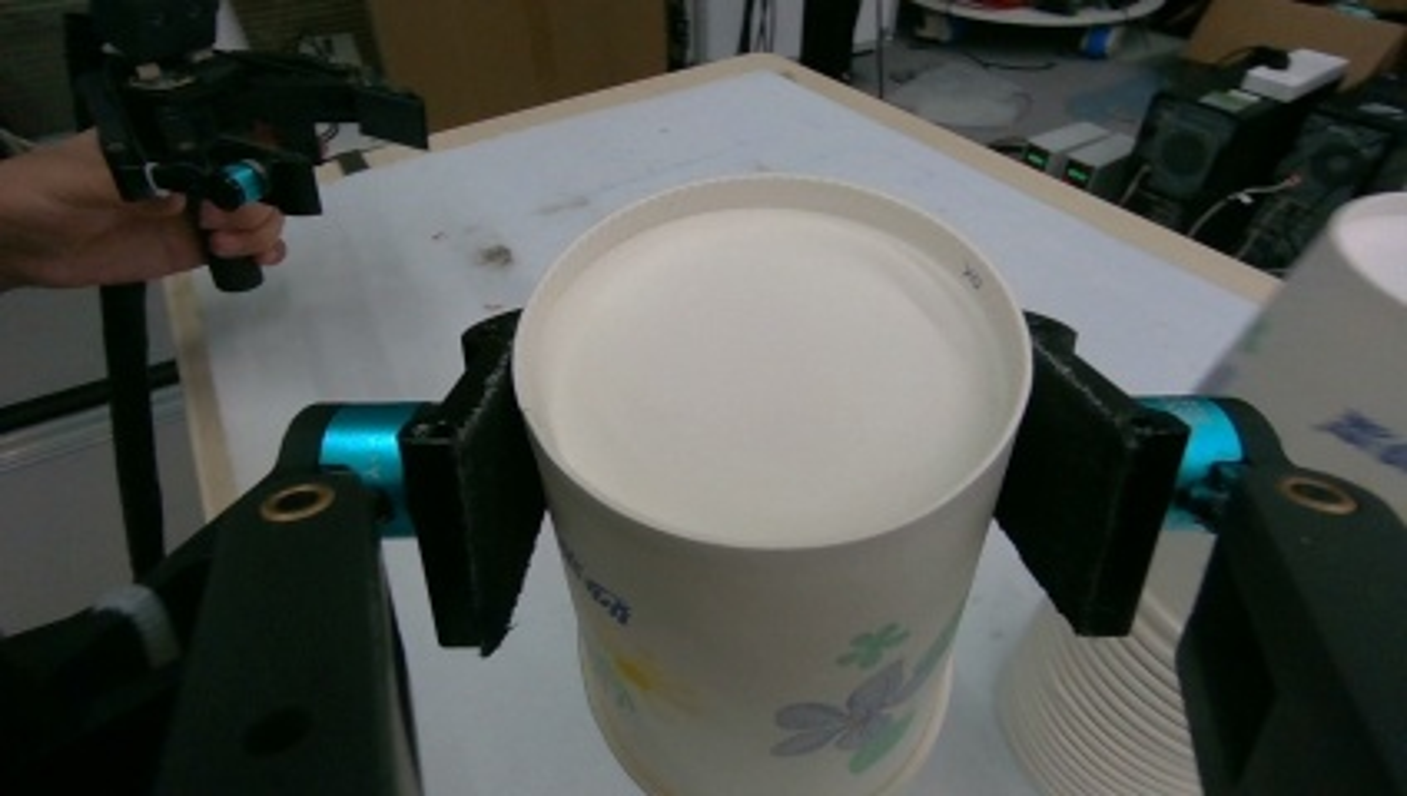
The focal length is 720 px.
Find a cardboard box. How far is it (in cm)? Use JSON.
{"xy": [489, 58], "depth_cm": 180.2}
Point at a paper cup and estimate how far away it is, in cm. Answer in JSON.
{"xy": [774, 349], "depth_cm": 8.6}
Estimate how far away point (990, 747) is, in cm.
23.4
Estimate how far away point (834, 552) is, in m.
0.068
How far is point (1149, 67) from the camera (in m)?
2.451
